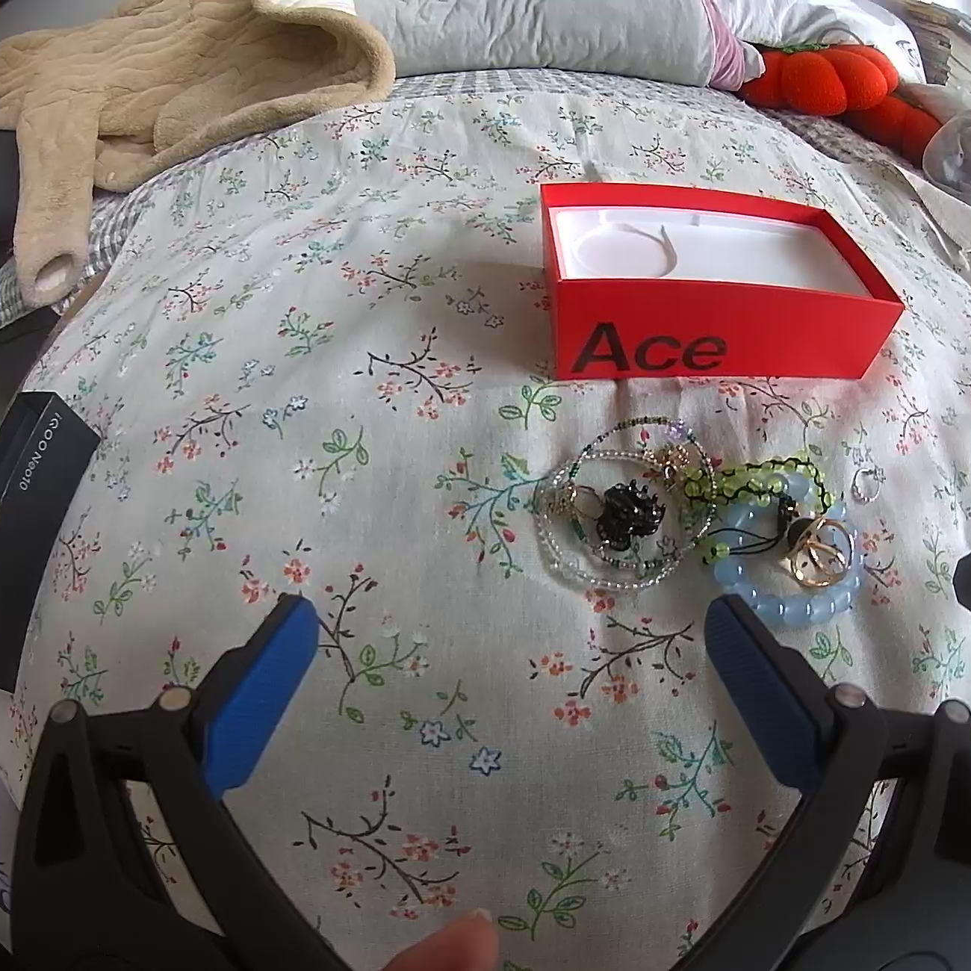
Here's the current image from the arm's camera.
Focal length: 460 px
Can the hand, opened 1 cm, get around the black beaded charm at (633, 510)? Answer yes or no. No.
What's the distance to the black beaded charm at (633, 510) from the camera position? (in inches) 6.4 in.
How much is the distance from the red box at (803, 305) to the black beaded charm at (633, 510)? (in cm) 11.8 cm.
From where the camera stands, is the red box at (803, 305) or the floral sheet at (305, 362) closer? The red box.
